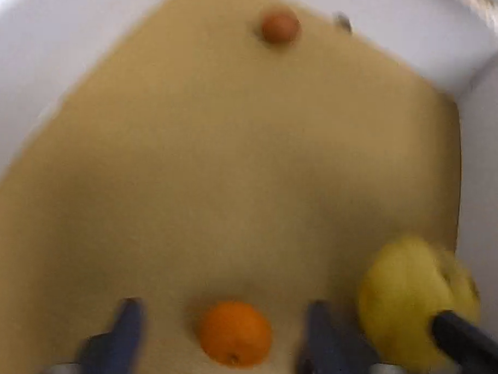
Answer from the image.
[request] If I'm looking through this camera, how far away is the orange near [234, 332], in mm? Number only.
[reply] 140
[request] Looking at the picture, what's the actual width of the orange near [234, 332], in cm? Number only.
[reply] 3.3
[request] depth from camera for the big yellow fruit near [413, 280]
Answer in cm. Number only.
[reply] 13.6
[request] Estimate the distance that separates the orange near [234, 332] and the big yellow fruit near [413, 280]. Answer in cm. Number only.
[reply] 8.5
